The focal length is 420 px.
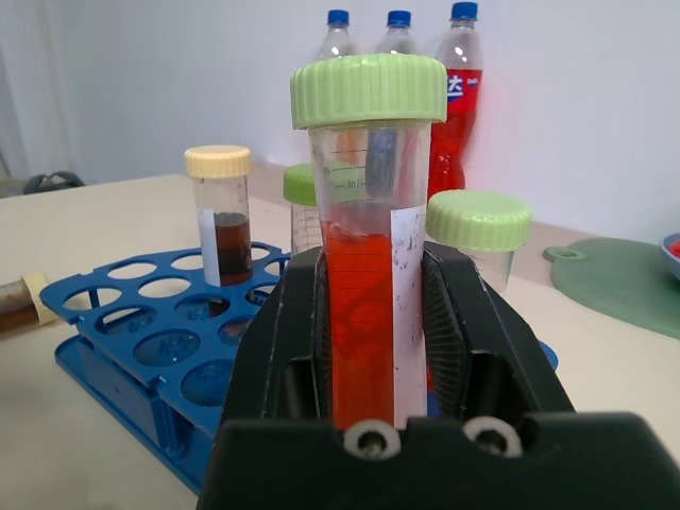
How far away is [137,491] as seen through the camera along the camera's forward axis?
167mm

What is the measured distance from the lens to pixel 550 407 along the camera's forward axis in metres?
0.063

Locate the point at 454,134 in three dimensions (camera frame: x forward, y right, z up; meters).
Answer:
(0.519, 0.146, 0.150)

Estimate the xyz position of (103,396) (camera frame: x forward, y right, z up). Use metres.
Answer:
(0.206, -0.116, -0.071)

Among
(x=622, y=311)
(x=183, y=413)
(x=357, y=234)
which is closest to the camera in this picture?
(x=357, y=234)

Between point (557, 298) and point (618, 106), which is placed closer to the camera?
point (557, 298)

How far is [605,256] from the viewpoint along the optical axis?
432mm

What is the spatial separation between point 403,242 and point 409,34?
0.536m

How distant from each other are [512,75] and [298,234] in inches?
17.04

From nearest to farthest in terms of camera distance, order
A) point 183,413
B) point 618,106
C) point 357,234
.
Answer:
point 357,234
point 183,413
point 618,106

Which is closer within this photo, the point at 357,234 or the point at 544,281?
the point at 357,234

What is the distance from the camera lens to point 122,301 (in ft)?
0.707

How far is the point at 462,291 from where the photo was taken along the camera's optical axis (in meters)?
0.077

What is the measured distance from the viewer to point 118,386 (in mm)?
186

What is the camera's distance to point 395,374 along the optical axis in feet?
0.329

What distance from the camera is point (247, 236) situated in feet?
0.757

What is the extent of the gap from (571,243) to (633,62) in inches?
7.67

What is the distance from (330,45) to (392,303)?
57.7 cm

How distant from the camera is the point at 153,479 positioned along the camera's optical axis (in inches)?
6.79

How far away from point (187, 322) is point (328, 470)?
0.163 metres

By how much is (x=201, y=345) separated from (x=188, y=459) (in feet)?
0.155

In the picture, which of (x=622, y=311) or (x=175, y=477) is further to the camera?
(x=622, y=311)

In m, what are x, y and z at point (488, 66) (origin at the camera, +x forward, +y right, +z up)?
(0.502, 0.183, 0.228)
